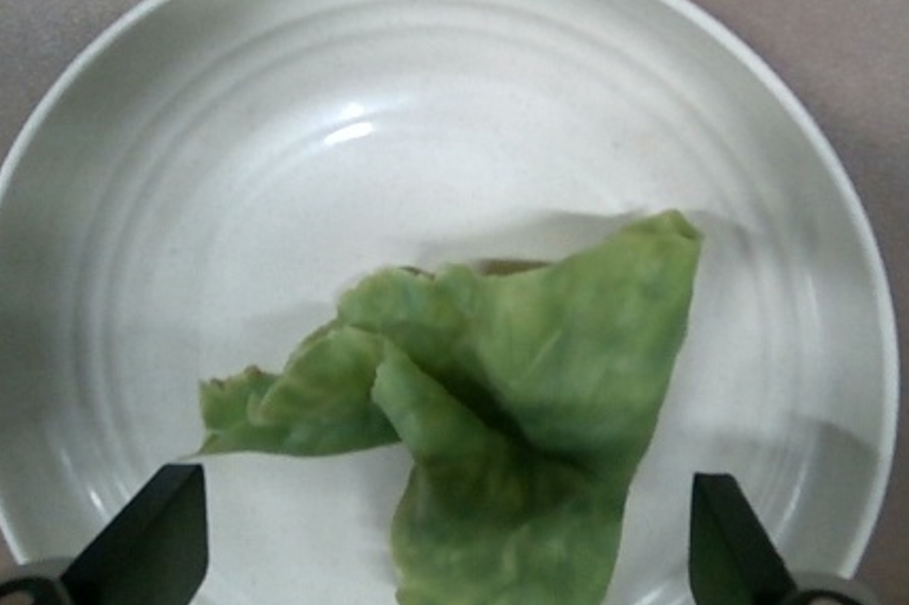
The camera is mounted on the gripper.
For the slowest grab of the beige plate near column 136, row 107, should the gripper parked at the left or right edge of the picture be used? right
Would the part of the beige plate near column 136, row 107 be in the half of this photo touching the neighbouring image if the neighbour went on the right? no
